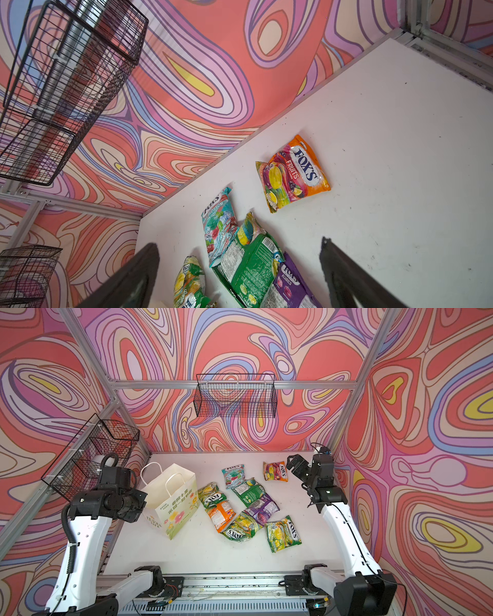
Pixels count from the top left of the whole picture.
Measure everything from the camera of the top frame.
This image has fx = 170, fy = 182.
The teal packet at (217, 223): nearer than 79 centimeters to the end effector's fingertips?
Yes
